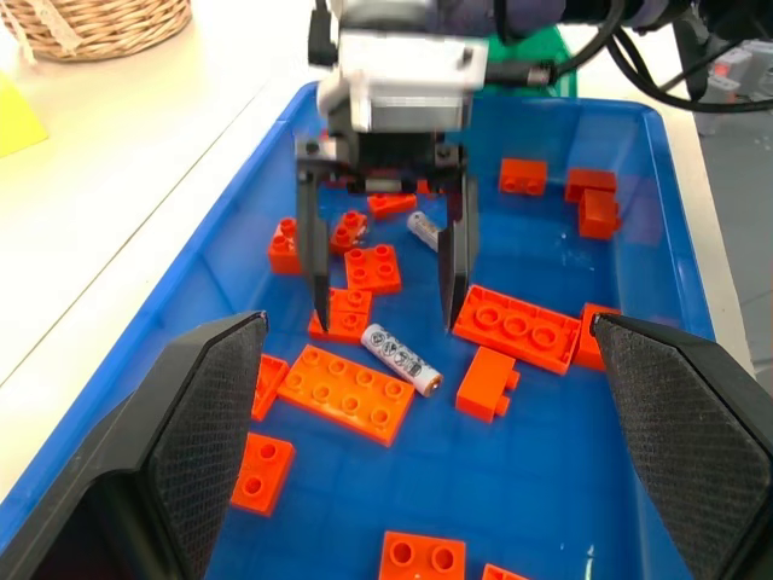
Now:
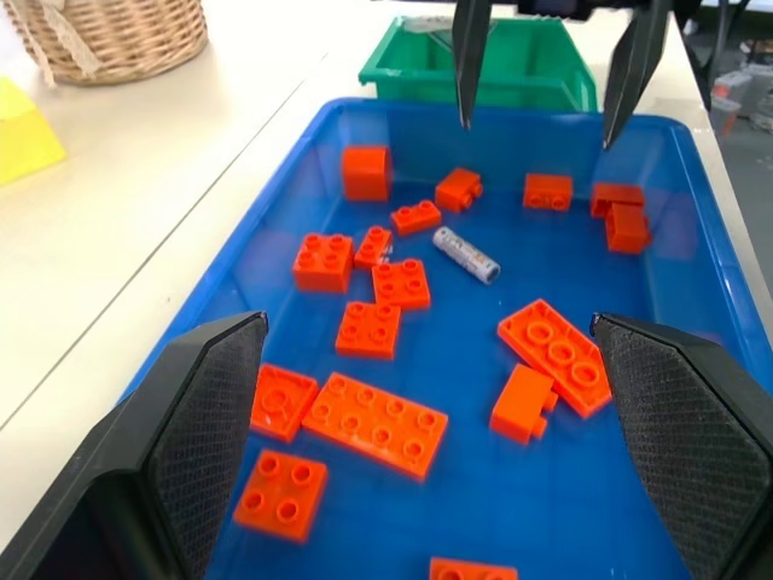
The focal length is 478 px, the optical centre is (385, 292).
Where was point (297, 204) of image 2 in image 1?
[272, 188]
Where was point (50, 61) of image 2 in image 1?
[28, 36]
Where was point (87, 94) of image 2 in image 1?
[68, 71]
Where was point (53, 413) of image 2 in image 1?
[33, 393]
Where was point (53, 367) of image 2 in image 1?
[33, 348]
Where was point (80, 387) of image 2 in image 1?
[59, 367]
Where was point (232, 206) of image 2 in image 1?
[211, 188]
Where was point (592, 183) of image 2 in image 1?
[567, 168]
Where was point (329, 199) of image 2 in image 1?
hidden
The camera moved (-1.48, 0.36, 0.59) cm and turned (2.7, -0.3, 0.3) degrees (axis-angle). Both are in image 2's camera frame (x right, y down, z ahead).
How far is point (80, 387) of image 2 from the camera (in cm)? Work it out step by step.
Match in image 1: (59, 367)
Lens distortion: small
Without the rotation = (59, 367) rotated by (-2.7, 0.3, -0.3) degrees = (60, 392)
Disparity in x = 60 - 80 = -20 px
Pixels from centre = 60 - 385 = -325 px
Depth = (focal length * move right - pixels from centre * move ahead) / disparity = (478 * (-1.48) - (-325) * 0.59) / (-20) = (-707.44 - (-191.75)) / (-20) = -515.69 / (-20) = 25.8 cm
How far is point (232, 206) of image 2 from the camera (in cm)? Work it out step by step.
Match in image 1: (211, 188)
Lens distortion: small
Without the rotation = (211, 188) rotated by (-2.7, 0.3, -0.3) degrees = (215, 212)
Disparity in x = 215 - 232 = -17 px
Pixels from centre = 215 - 385 = -170 px
Depth = (focal length * move right - pixels from centre * move ahead) / disparity = (478 * (-1.48) - (-170) * 0.59) / (-17) = (-707.44 - (-100.3)) / (-17) = -607.14 / (-17) = 35.7 cm
